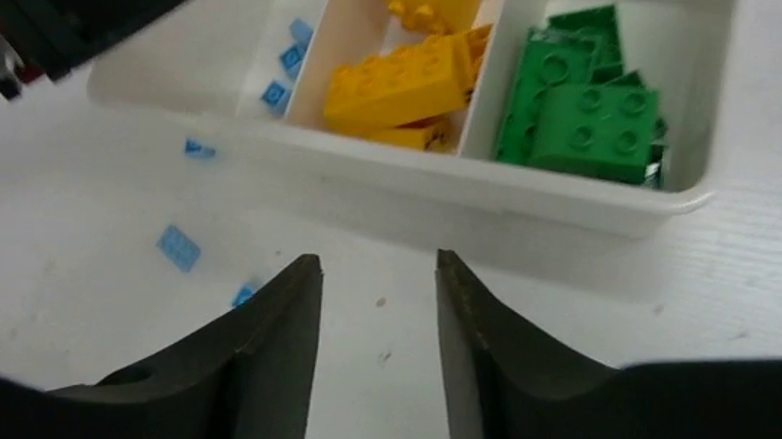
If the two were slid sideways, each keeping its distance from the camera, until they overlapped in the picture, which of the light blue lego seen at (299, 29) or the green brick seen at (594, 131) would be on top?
the green brick

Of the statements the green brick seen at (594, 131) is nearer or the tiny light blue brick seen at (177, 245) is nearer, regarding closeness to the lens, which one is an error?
the tiny light blue brick is nearer

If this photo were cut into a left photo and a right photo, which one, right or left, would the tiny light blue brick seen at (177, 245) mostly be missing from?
right

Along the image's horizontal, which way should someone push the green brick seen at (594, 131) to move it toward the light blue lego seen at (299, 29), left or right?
left

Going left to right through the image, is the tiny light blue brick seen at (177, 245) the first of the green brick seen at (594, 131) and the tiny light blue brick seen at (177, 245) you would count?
yes

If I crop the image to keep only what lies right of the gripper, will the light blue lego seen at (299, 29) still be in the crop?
no

